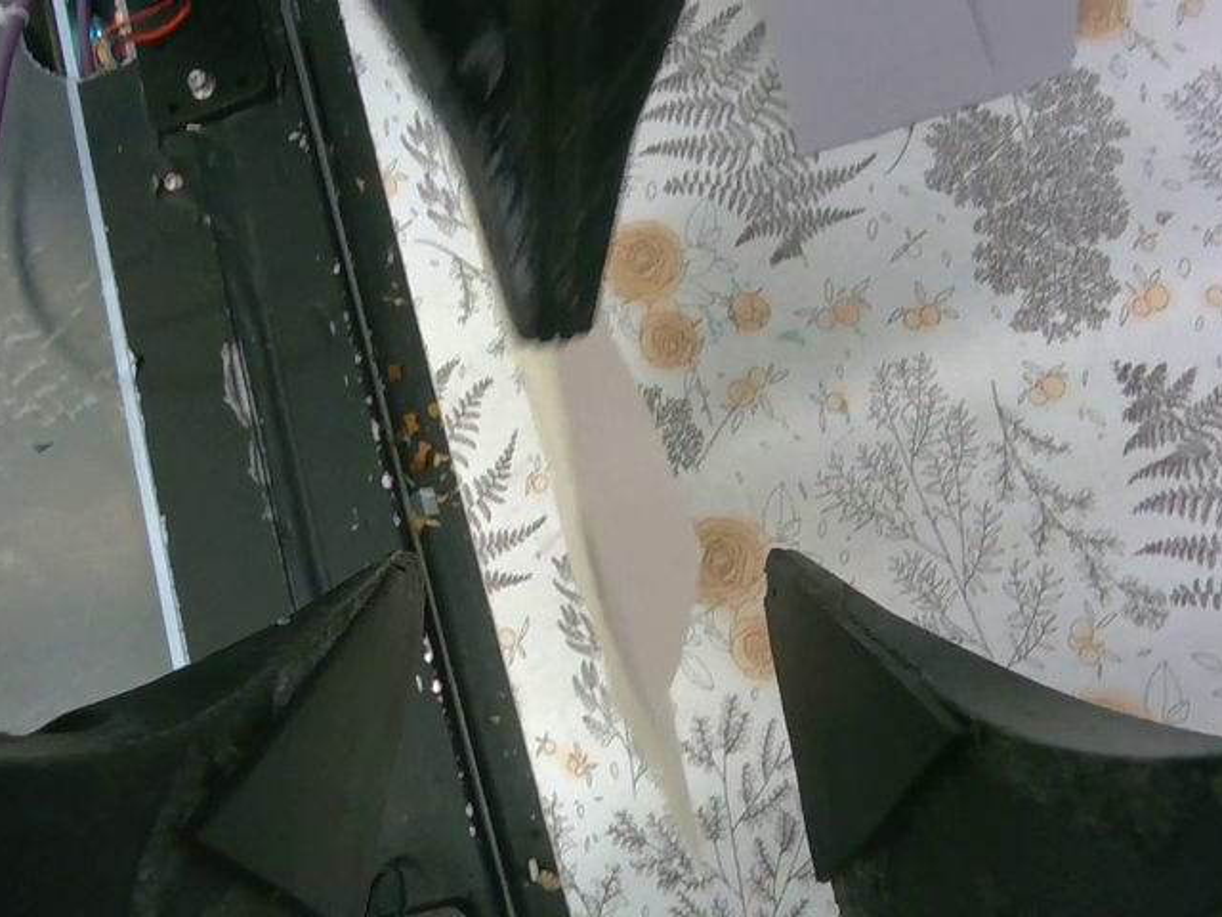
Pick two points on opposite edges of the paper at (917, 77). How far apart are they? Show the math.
True size ≈ 12.3 cm
Opposite edges: (781, 77), (1049, 77)
Size in pixels = 1049 − 781 = 268 px
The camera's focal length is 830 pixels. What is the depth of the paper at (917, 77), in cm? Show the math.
Depth = focal length × true size / size in pixels = 830 × 12.3 / 268 = 38.1 cm
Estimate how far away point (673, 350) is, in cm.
38.7
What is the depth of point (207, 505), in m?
0.41
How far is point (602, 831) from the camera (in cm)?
36.2
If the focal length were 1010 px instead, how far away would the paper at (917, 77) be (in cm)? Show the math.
Depth = focal length × true size / size in pixels = 1010 × 12.3 / 268 = 46.4 cm
